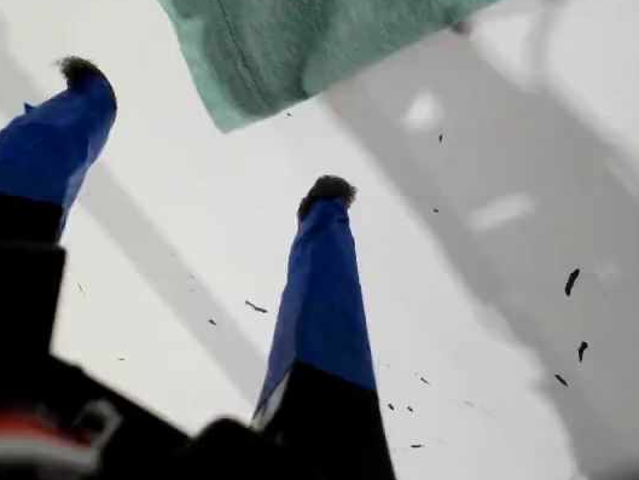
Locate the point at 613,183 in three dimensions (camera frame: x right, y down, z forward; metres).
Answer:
(0.084, -0.016, 0.174)

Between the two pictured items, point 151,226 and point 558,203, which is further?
point 151,226

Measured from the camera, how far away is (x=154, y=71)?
205mm

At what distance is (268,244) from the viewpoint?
238mm

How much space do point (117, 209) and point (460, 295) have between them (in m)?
0.148

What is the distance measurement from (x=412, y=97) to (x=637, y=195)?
7.0 centimetres

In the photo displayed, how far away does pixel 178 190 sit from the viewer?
0.236 meters

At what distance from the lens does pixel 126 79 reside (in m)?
0.212

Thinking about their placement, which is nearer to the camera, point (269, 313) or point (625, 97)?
point (625, 97)

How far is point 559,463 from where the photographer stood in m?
0.258

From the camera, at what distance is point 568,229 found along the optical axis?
0.618 feet

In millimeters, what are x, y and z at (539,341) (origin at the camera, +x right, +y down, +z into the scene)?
(80, 37, 221)

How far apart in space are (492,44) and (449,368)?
13.4 centimetres

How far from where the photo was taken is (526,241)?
0.196 metres

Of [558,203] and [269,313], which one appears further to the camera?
[269,313]

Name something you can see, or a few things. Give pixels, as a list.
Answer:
- tshirt (327, 5)

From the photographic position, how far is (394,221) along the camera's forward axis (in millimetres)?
210

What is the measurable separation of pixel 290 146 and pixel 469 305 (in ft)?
0.288
